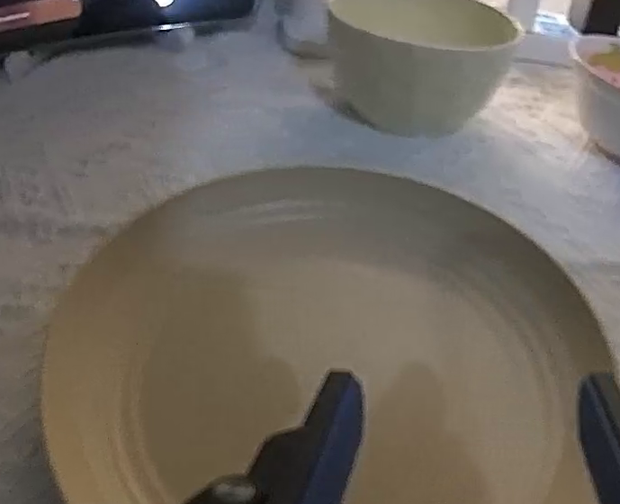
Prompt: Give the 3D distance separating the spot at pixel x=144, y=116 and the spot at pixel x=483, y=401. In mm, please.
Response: Approx. 251mm.

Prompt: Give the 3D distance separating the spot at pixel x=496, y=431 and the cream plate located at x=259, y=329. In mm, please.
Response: Approx. 94mm.

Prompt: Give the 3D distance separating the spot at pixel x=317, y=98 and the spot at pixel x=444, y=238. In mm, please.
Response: Approx. 156mm.

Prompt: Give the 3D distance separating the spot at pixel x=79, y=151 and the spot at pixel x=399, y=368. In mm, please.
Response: Approx. 215mm.

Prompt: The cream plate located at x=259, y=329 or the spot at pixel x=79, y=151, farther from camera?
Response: The spot at pixel x=79, y=151.

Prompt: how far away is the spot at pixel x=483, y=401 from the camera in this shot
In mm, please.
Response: Approx. 185mm.

